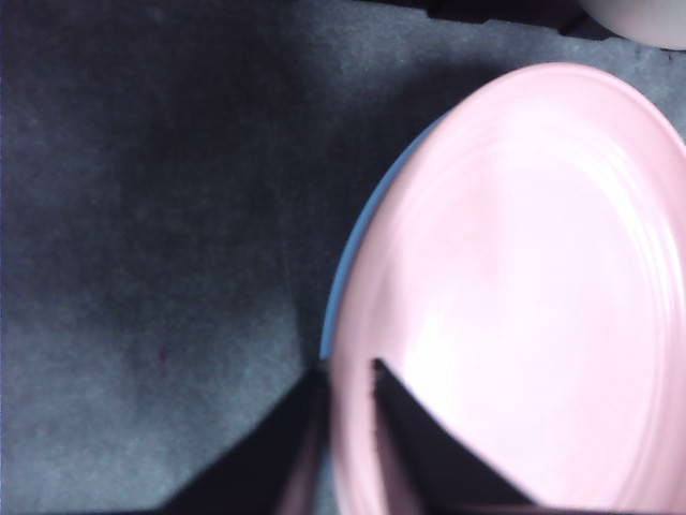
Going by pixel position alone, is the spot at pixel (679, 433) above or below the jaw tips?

below

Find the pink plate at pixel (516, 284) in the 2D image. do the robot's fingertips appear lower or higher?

lower

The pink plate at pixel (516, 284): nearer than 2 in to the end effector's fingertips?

no

